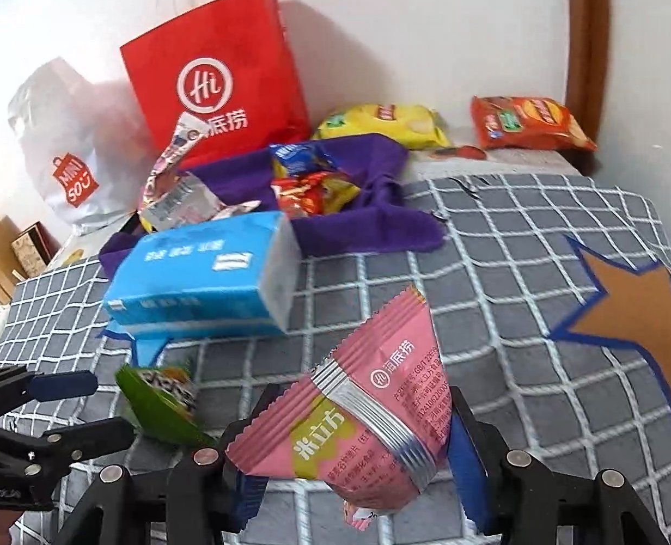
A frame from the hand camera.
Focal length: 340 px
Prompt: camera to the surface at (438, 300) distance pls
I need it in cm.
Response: 23.4 centimeters.

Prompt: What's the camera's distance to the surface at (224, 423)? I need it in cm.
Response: 19.3 centimeters.

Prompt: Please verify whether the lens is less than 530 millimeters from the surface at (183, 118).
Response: Yes.

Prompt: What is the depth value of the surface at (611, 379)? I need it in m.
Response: 0.150 meters.

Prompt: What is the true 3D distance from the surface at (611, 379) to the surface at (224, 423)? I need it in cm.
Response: 25.2 centimeters.

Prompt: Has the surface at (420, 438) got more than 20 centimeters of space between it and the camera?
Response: No.

